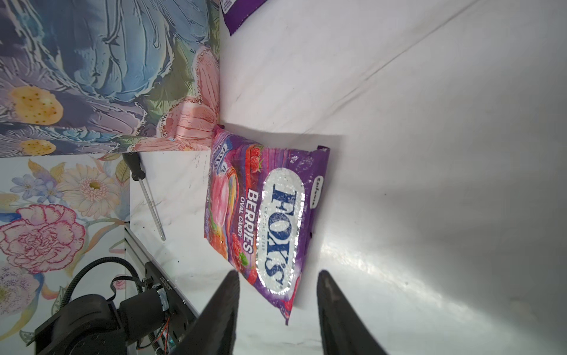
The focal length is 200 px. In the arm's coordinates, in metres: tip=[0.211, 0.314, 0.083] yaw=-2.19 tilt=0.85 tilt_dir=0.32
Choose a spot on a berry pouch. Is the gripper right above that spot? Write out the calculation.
Berry pouch: pixel (264, 182)
Spot straight below the gripper: (336, 241)
Offset right in the image ≈ -0.045 m
Offset up in the image ≈ 0.039 m
Image right, in the arm's axes = (cos(yaw), sin(yaw)) = (cos(-2.19), sin(-2.19)) = (-0.580, -0.814)
Image up, in the arm's axes = (-sin(yaw), cos(yaw)) = (0.814, -0.580)
Move = offset right × image right + offset up × image up = -0.045 × (-0.580, -0.814) + 0.039 × (0.814, -0.580) = (0.058, 0.014) m
Target = tip + move = (0.211, 0.314) + (0.058, 0.014) = (0.269, 0.328) m
Length of the move = √(0.058² + 0.014²) = 0.060 m
Lined up (within 0.02 m)? 0.060 ≥ 0.02, so no
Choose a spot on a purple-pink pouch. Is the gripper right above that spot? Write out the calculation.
Purple-pink pouch: pixel (241, 12)
Spot straight below the gripper: (336, 241)
Offset right in the image ≈ -0.096 m
Offset up in the image ≈ 0.197 m
Image right, in the arm's axes = (cos(yaw), sin(yaw)) = (cos(-2.19), sin(-2.19)) = (-0.580, -0.814)
Image up, in the arm's axes = (-sin(yaw), cos(yaw)) = (0.814, -0.580)
Move = offset right × image right + offset up × image up = -0.096 × (-0.580, -0.814) + 0.197 × (0.814, -0.580) = (0.216, -0.036) m
Target = tip + move = (0.211, 0.314) + (0.216, -0.036) = (0.427, 0.278) m
Length of the move = √(0.216² + (-0.036)²) = 0.219 m
Lined up (within 0.02 m)? 0.219 ≥ 0.02, so no
